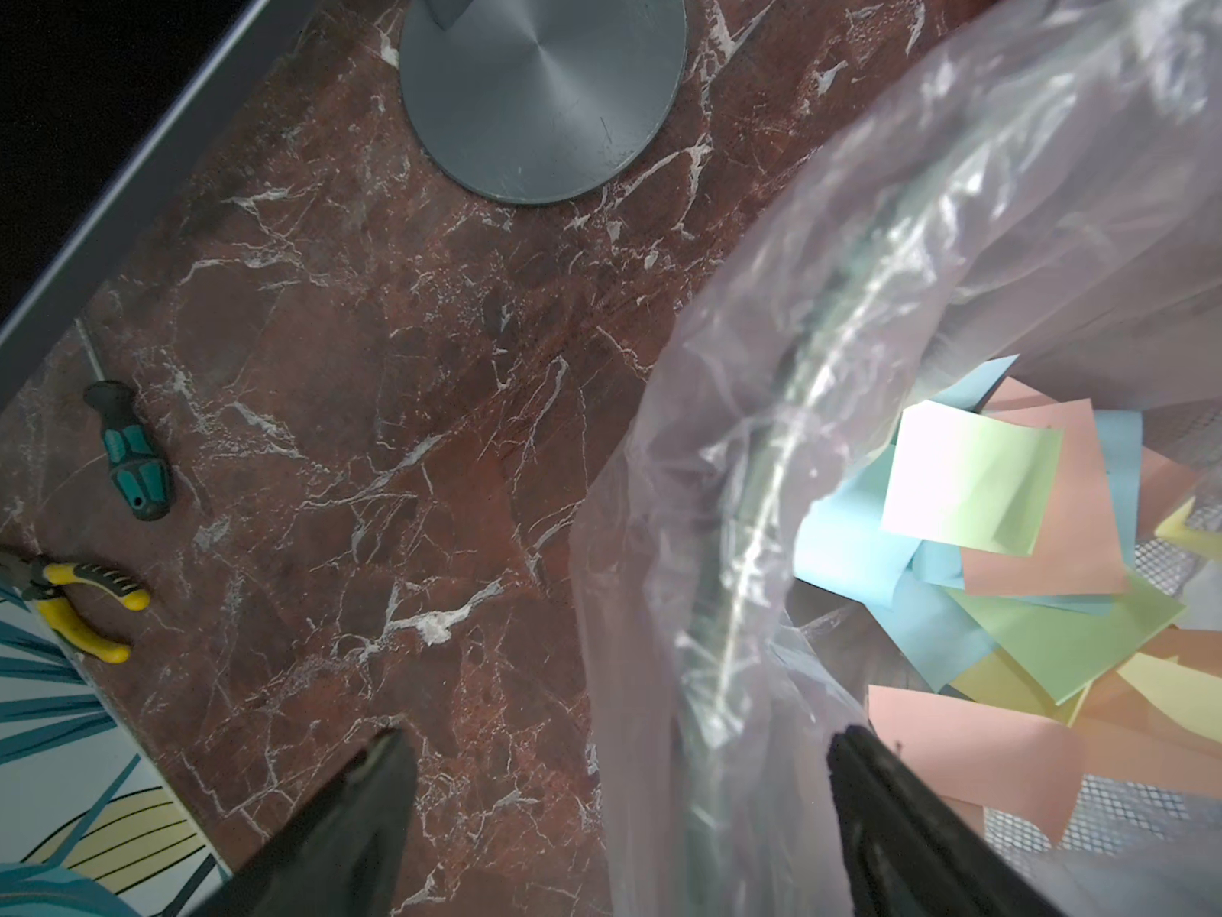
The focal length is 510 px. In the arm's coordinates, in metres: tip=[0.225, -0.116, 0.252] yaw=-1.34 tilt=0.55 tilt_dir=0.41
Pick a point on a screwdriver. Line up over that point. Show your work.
Screwdriver: pixel (140, 475)
Where the gripper would land: (660, 567)
Gap right in the image ≈ -0.360 m
Gap up in the image ≈ 0.057 m
Image right, in the arm's axes = (cos(yaw), sin(yaw)) = (cos(-1.34), sin(-1.34)) = (0.229, -0.973)
Image up, in the arm's axes = (-sin(yaw), cos(yaw)) = (0.973, 0.229)
Move = gap right × image right + gap up × image up = -0.360 × (0.229, -0.973) + 0.057 × (0.973, 0.229) = (-0.027, 0.363) m
New position = tip + move = (0.225, -0.116) + (-0.027, 0.363) = (0.198, 0.247) m
Distance to move = √((-0.027)² + 0.363²) = 0.364 m
Lined up already (within 0.02 m)? 0.364 ≥ 0.02, so no
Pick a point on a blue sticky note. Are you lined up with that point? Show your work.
Blue sticky note: pixel (853, 558)
Where the gripper would land: (660, 567)
Gap right in the image ≈ 0.090 m
Gap up in the image ≈ 0.017 m
Image right, in the arm's axes = (cos(yaw), sin(yaw)) = (cos(-1.34), sin(-1.34)) = (0.229, -0.973)
Image up, in the arm's axes = (-sin(yaw), cos(yaw)) = (0.973, 0.229)
Move = gap right × image right + gap up × image up = 0.090 × (0.229, -0.973) + 0.017 × (0.973, 0.229) = (0.037, -0.084) m
New position = tip + move = (0.225, -0.116) + (0.037, -0.084) = (0.262, -0.200) m
Distance to move = √(0.037² + (-0.084)²) = 0.092 m
Lined up (within 0.02 m)? 0.092 ≥ 0.02, so no
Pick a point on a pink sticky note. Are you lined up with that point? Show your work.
Pink sticky note: pixel (1000, 759)
Where the gripper would land: (660, 567)
Gap right in the image ≈ 0.138 m
Gap up in the image ≈ -0.054 m
Image right, in the arm's axes = (cos(yaw), sin(yaw)) = (cos(-1.34), sin(-1.34)) = (0.229, -0.973)
Image up, in the arm's axes = (-sin(yaw), cos(yaw)) = (0.973, 0.229)
Move = gap right × image right + gap up × image up = 0.138 × (0.229, -0.973) + (-0.054) × (0.973, 0.229) = (-0.021, -0.147) m
New position = tip + move = (0.225, -0.116) + (-0.021, -0.147) = (0.204, -0.263) m
Distance to move = √((-0.021)² + (-0.147)²) = 0.148 m
Lined up (within 0.02 m)? 0.148 ≥ 0.02, so no
